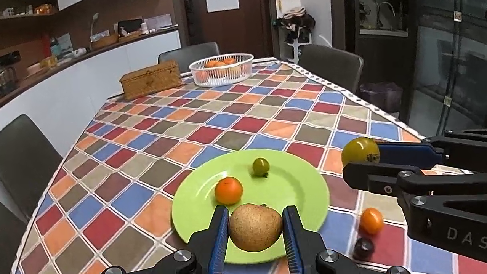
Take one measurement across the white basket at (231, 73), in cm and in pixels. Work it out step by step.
Real size ≈ 23.4 cm
Edge pixels: (192, 75), (252, 64)
Apparent size = √((252 − 192)² + (75 − 64)²) = 61 px
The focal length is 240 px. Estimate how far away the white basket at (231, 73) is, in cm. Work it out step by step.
Depth = focal length × real size / apparent size = 240 × 23.4 / 61 = 92.1 cm
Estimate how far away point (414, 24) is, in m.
1.035
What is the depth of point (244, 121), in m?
0.568
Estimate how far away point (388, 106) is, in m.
2.123
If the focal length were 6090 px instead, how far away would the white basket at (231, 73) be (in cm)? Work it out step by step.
Depth = focal length × real size / apparent size = 6090 × 23.4 / 61 = 2336.2 cm
